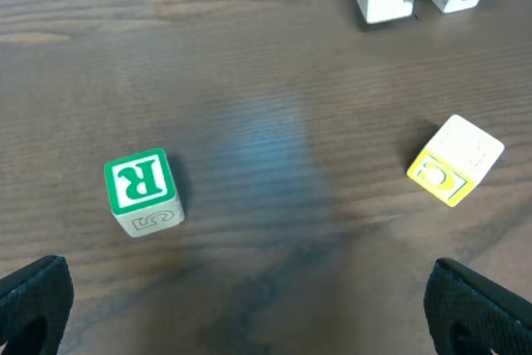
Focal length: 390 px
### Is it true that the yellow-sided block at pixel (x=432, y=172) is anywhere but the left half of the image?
yes

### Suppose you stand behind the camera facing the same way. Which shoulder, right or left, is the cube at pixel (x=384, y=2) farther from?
left

